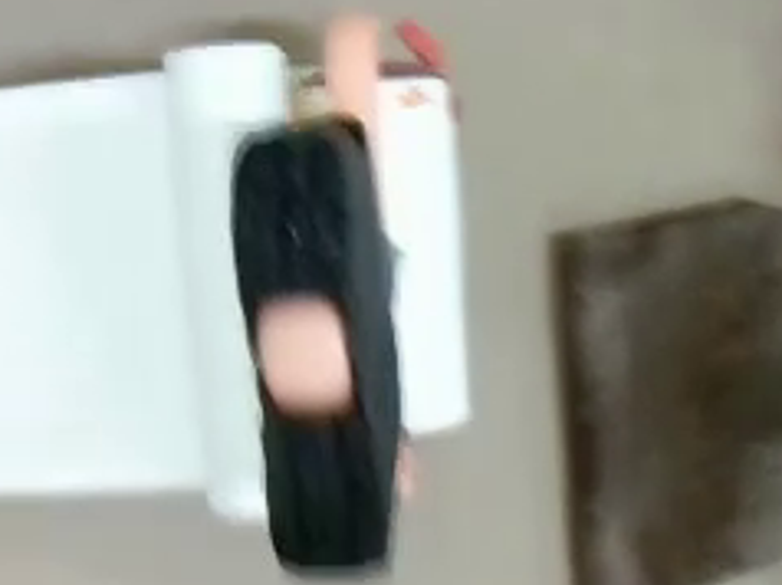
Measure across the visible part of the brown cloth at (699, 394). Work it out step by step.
True span ≈ 16.5 cm
Edges: (689, 207), (711, 584)
Apparent span = sqrt((711 - 689)^2 + (584 - 207)^2) = 378 px
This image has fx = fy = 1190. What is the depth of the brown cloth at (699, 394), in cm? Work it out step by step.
Depth = focal length * true span / apparent span = 1190 * 16.5 / 378 = 51.9 cm
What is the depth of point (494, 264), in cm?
43.1
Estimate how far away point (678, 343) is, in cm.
48.5
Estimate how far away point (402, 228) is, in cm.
32.8
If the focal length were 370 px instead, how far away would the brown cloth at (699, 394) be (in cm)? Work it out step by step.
Depth = focal length * true span / apparent span = 370 * 16.5 / 378 = 16.2 cm
